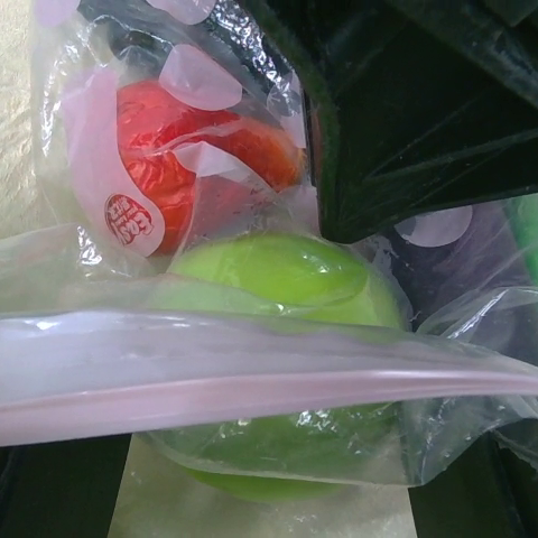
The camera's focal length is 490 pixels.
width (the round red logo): 0.5 inches
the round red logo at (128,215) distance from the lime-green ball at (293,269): 2.3 inches
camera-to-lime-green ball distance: 4.7 inches
